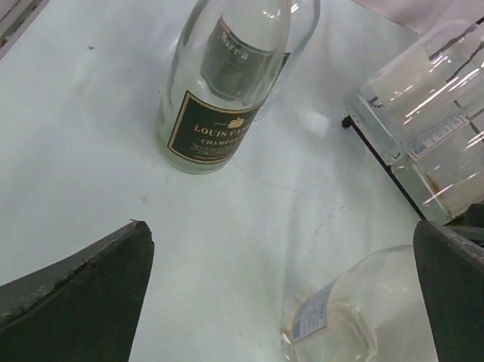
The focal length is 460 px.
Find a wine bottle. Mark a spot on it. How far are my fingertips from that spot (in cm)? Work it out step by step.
Where the fingertips would meet: at (278, 232), depth: about 14.9 cm
Wine bottle: at (231, 45), depth: about 32.4 cm
Ahead = object depth - fingertip depth = 32.4 - 14.9 = 17.5 cm
Right of the fingertips: about -3.6 cm
Down from the fingertips: about -11.2 cm
Straight-line distance = sqrt(ahead^2 + right^2 + down^2) = sqrt(17.5^2 + (-3.6)^2 + (-11.2)^2) = 21.1 cm
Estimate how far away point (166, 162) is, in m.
0.441
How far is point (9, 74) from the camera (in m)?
0.424
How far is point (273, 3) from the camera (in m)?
0.314
